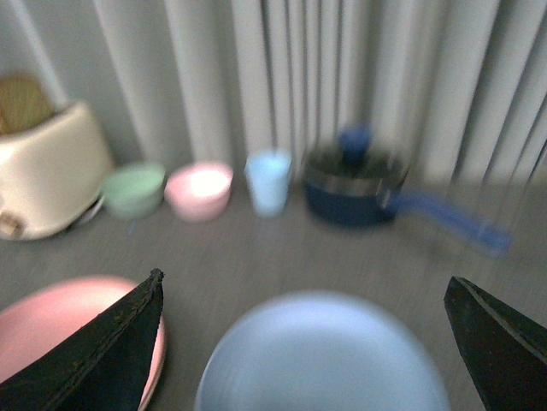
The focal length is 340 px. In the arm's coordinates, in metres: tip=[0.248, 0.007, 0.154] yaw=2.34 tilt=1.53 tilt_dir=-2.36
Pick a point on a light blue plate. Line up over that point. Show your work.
Light blue plate: at (320, 354)
Spot straight below the gripper: below the picture
Error right in the picture ≈ 0.022 m
Error up in the picture ≈ 0.146 m
Picture right, in the arm's axes = (cos(yaw), sin(yaw)) = (cos(2.34), sin(2.34)) = (-0.696, 0.718)
Picture up, in the arm's axes = (-sin(yaw), cos(yaw)) = (-0.718, -0.696)
Move = error right * picture right + error up * picture up = 0.022 * (-0.696, 0.718) + 0.146 * (-0.718, -0.696) = (-0.120, -0.086) m
New position = tip + move = (0.248, 0.007) + (-0.120, -0.086) = (0.128, -0.079) m
Length of the move = sqrt((-0.120)^2 + (-0.086)^2) = 0.148 m
Lined up before moving (within 0.02 m)? 0.148 >= 0.02, so no
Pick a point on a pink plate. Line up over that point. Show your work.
Pink plate: at (51, 325)
Spot straight below the gripper: below the picture
Error right in the picture ≈ -0.289 m
Error up in the picture ≈ 0.185 m
Picture right, in the arm's axes = (cos(yaw), sin(yaw)) = (cos(2.34), sin(2.34)) = (-0.696, 0.718)
Picture up, in the arm's axes = (-sin(yaw), cos(yaw)) = (-0.718, -0.696)
Move = error right * picture right + error up * picture up = -0.289 * (-0.696, 0.718) + 0.185 * (-0.718, -0.696) = (0.068, -0.336) m
New position = tip + move = (0.248, 0.007) + (0.068, -0.336) = (0.316, -0.329) m
Length of the move = sqrt(0.068^2 + (-0.336)^2) = 0.343 m
Lined up before moving (within 0.02 m)? 0.343 >= 0.02, so no
